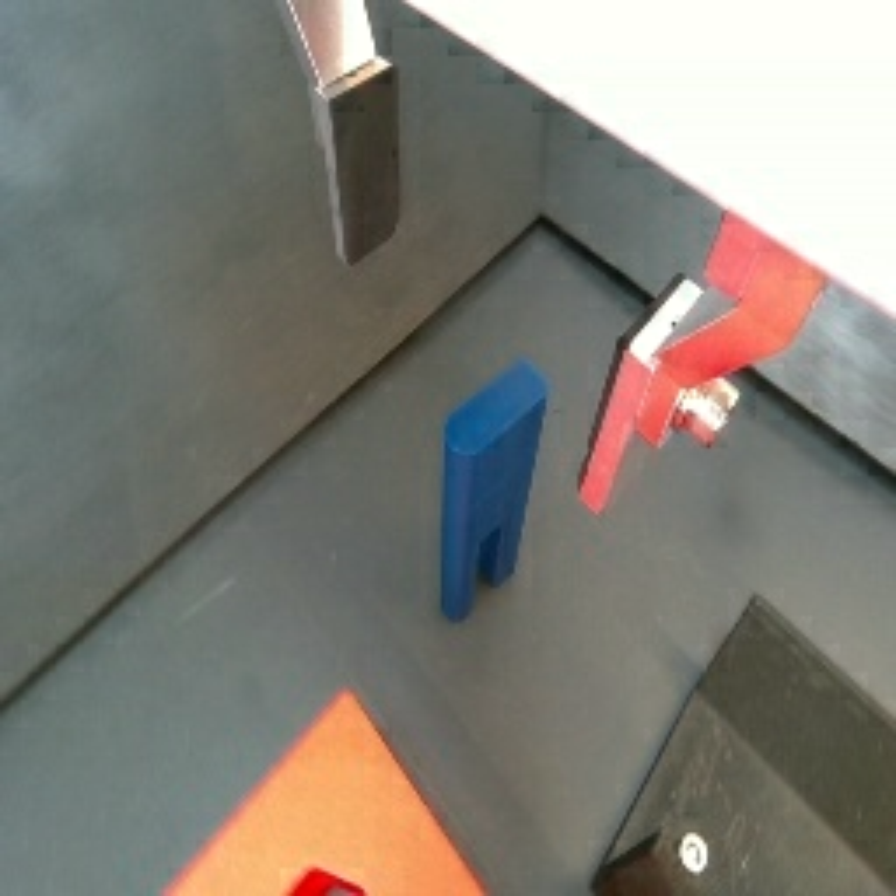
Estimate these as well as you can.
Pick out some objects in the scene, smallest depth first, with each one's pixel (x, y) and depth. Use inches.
red plastic part: [775, 292]; 3.4 in
orange board: [341, 803]; 6.9 in
blue plastic block: [491, 442]; 7.1 in

